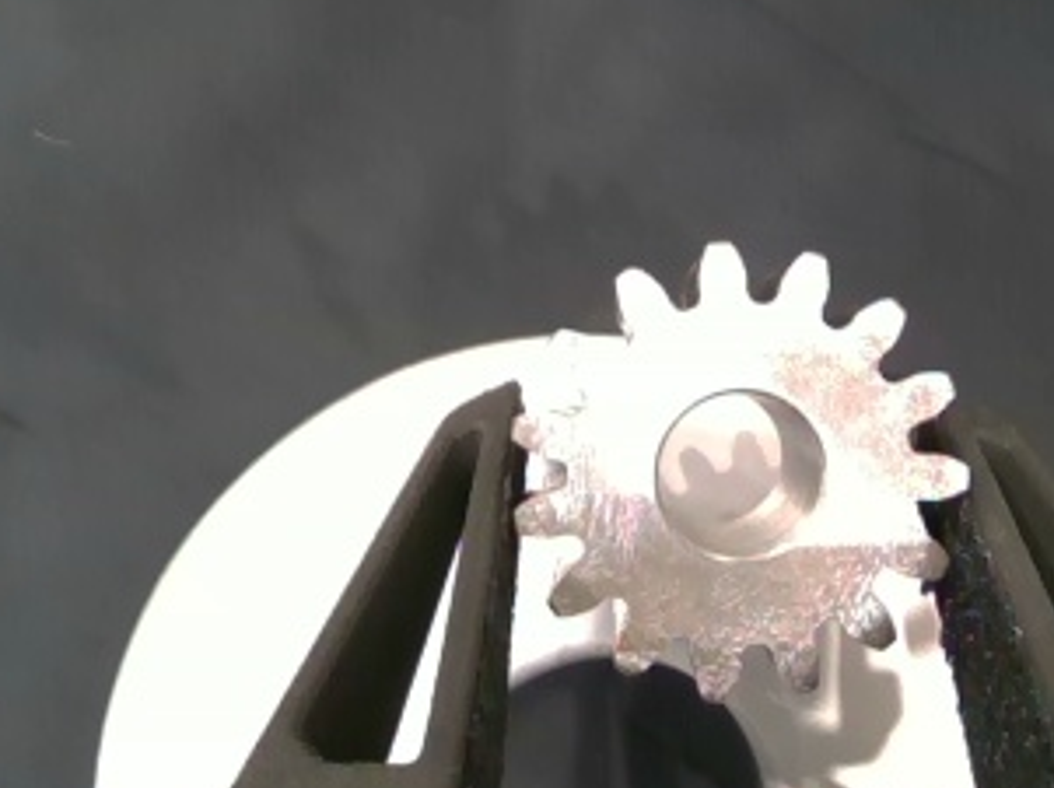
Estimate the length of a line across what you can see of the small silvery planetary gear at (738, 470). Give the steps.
Actual size ≈ 3.8 cm
Edge pixels: (713, 247), (760, 658)
Apparent size = √((760 − 713)² + (658 − 247)²) = 414 px
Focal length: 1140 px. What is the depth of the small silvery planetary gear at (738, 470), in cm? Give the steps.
Depth = focal length × actual size / apparent size = 1140 × 3.8 / 414 = 10.5 cm
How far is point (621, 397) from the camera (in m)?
0.11
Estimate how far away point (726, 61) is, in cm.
17.2
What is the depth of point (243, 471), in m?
0.17
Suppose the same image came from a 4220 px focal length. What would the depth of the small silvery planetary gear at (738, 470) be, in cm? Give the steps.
Depth = focal length × actual size / apparent size = 4220 × 3.8 / 414 = 38.7 cm
